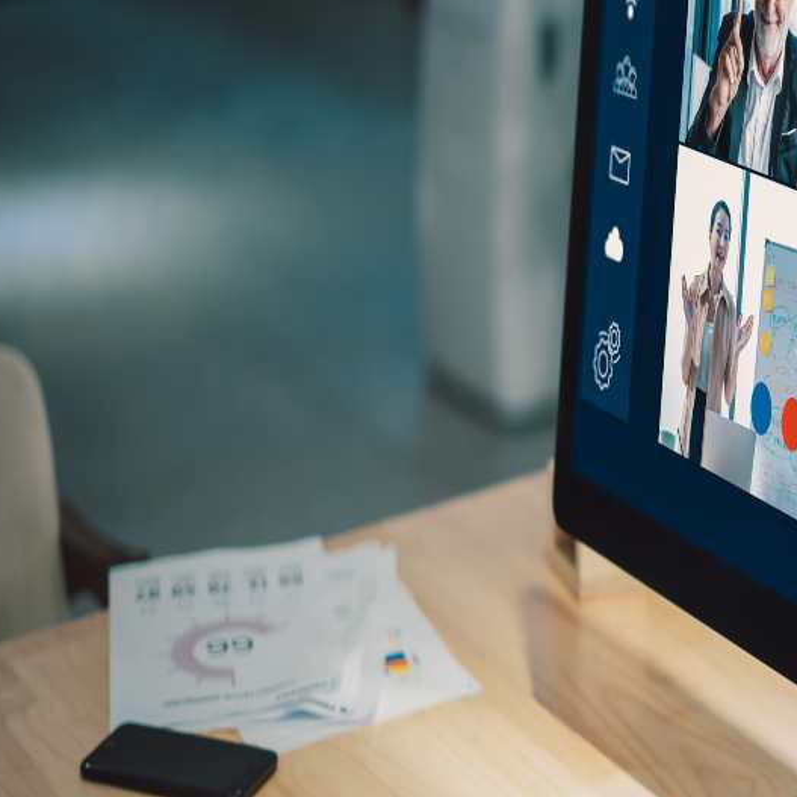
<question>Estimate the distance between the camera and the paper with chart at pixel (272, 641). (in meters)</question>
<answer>1.55 m.</answer>
